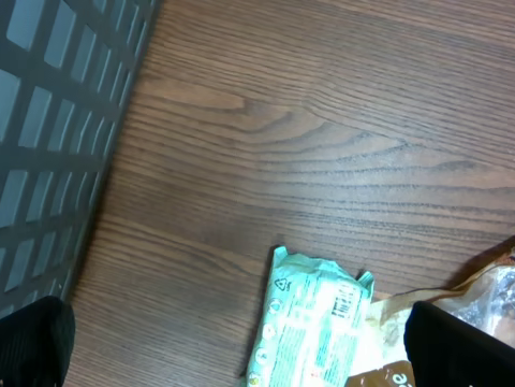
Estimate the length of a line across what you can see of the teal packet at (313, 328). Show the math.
Actual size: about 7.0 cm
Edges: (263, 316), (357, 339)
Size in pixels = sqrt((357 - 263)^2 + (339 - 316)^2) = 97 px
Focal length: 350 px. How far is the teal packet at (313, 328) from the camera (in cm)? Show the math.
Depth = focal length * actual size / size in pixels = 350 * 7.0 / 97 = 25.3 cm
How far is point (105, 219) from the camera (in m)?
0.291
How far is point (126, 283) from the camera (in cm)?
29.1
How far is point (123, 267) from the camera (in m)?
0.291
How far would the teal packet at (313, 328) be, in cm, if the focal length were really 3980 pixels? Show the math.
Depth = focal length * actual size / size in pixels = 3980 * 7.0 / 97 = 287.2 cm
